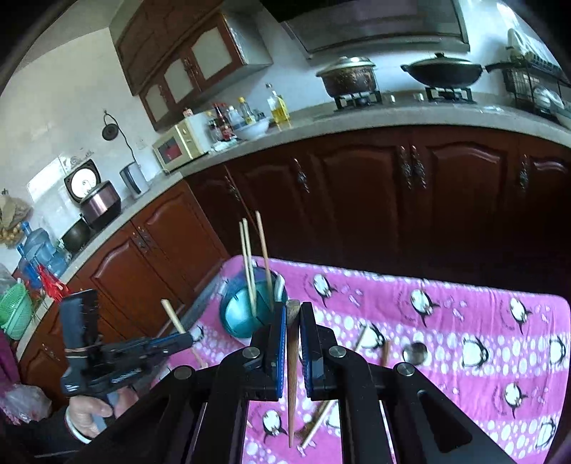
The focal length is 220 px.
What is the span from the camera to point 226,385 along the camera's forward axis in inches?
2.33

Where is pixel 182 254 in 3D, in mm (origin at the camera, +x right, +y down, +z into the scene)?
(-642, 6, 1235)

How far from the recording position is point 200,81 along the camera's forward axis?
0.941 m

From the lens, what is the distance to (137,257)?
0.994 meters

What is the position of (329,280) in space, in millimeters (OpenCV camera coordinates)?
(80, 52, 421)

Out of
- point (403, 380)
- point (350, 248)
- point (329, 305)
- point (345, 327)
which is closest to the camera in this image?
point (403, 380)

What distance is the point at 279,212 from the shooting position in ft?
3.375

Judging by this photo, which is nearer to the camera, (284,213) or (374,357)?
(374,357)

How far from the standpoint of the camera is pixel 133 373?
141 mm

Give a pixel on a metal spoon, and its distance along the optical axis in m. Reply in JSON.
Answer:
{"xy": [414, 352], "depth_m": 0.285}

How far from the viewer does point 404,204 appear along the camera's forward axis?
2.275 ft

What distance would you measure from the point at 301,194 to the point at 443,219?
0.573 meters

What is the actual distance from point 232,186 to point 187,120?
620mm

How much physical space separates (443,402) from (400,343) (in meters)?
0.318

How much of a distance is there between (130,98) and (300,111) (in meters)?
1.416

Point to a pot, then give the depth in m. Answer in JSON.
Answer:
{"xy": [348, 76], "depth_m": 0.596}

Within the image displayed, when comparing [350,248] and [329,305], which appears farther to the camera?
[350,248]

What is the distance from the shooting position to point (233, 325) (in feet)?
1.158

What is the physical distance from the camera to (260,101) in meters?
1.183

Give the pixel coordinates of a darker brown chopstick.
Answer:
[293, 374]
